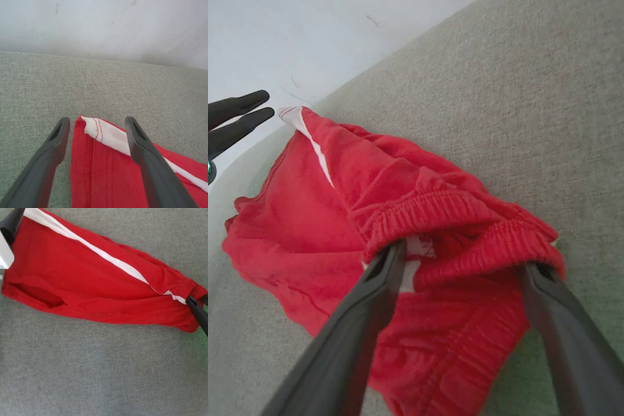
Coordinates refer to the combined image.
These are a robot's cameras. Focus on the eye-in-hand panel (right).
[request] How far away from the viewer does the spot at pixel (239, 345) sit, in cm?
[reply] 24.2 centimetres
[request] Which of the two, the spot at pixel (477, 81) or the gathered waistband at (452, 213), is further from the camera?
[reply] the spot at pixel (477, 81)
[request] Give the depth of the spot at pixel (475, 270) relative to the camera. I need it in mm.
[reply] 95 millimetres
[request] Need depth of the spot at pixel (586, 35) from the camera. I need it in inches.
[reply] 5.3 inches
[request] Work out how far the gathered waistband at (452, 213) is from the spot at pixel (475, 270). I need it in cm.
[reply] 2.1 centimetres
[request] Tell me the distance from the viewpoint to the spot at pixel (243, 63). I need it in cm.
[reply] 55.5 centimetres
